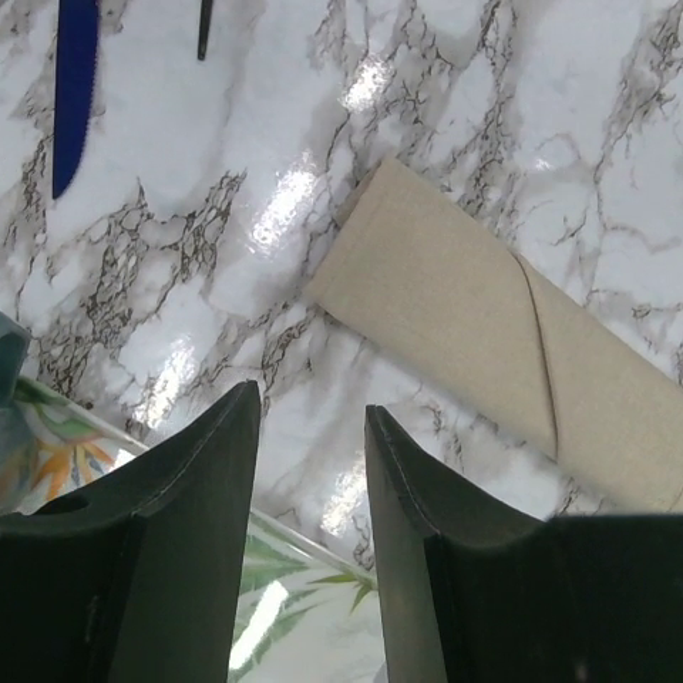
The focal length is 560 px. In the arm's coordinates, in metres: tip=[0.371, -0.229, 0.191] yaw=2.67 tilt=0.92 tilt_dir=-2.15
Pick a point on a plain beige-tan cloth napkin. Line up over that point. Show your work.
Plain beige-tan cloth napkin: pixel (414, 276)
Where the gripper would land: (273, 390)
Offset right in the image ≈ 0.074 m
Offset up in the image ≈ 0.061 m
Image right, in the arm's axes = (cos(yaw), sin(yaw)) = (cos(2.67), sin(2.67)) = (-0.891, 0.454)
Image up, in the arm's axes = (-sin(yaw), cos(yaw)) = (-0.454, -0.891)
Move = offset right × image right + offset up × image up = 0.074 × (-0.891, 0.454) + 0.061 × (-0.454, -0.891) = (-0.094, -0.021) m
Target = tip + move = (0.371, -0.229) + (-0.094, -0.021) = (0.277, -0.250) m
Length of the move = √((-0.094)² + (-0.021)²) = 0.096 m
Lined up to begin with (within 0.02 m)? 0.096 ≥ 0.02, so no
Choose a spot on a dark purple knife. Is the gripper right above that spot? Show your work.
Dark purple knife: pixel (70, 41)
Where the gripper would land: (273, 390)
Offset right in the image ≈ -0.110 m
Offset up in the image ≈ 0.187 m
Image right, in the arm's axes = (cos(yaw), sin(yaw)) = (cos(2.67), sin(2.67)) = (-0.891, 0.454)
Image up, in the arm's axes = (-sin(yaw), cos(yaw)) = (-0.454, -0.891)
Move = offset right × image right + offset up × image up = -0.110 × (-0.891, 0.454) + 0.187 × (-0.454, -0.891) = (0.013, -0.217) m
Target = tip + move = (0.371, -0.229) + (0.013, -0.217) = (0.384, -0.446) m
Length of the move = √(0.013² + (-0.217)²) = 0.217 m
Lined up (within 0.02 m)? 0.217 ≥ 0.02, so no
